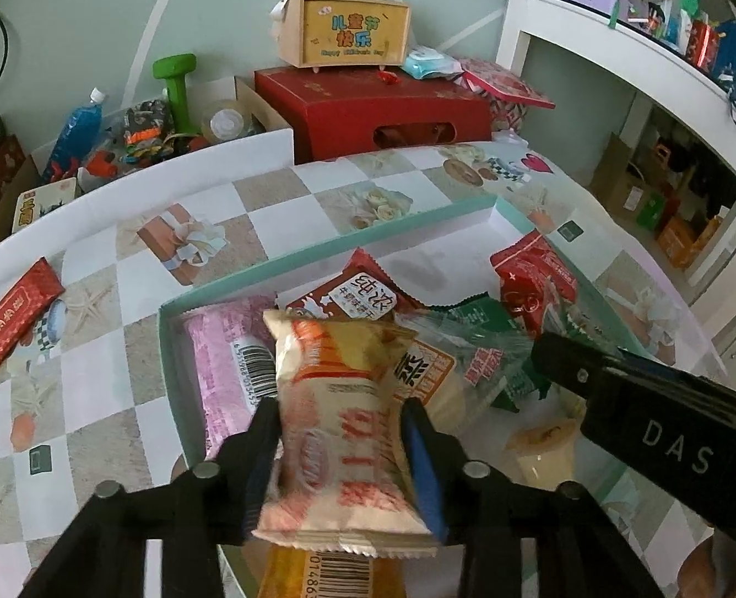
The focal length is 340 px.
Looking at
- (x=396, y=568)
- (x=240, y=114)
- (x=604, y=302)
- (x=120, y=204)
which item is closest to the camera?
(x=396, y=568)

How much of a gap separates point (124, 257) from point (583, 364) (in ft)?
1.017

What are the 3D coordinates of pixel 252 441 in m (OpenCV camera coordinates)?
(-0.030, 0.038, 0.081)

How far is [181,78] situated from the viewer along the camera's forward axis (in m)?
0.387

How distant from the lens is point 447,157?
364 millimetres

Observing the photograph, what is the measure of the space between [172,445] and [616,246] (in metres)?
0.395

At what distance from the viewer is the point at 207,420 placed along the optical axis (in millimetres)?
137

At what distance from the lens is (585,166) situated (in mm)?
1281

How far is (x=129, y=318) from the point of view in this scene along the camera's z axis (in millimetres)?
198

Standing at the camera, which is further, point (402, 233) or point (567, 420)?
point (402, 233)

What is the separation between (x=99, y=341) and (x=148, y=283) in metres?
0.059

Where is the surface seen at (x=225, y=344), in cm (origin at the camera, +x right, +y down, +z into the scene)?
(-7.1, 2.2, 15.6)

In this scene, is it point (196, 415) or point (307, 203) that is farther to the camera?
point (307, 203)

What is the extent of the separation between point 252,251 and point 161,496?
209 millimetres

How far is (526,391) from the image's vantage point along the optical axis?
0.167 meters

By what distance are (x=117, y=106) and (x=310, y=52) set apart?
1.103 feet

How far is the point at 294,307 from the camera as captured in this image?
18.9 centimetres

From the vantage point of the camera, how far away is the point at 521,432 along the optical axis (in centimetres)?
17.2

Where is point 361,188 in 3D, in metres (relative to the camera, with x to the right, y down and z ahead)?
(-0.005, -0.103, 0.305)

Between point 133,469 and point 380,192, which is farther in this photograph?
point 380,192

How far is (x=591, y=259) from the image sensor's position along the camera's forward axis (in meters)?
0.274

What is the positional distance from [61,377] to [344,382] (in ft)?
0.717

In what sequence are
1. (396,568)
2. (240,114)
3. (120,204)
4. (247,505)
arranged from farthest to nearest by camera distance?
1. (240,114)
2. (120,204)
3. (396,568)
4. (247,505)
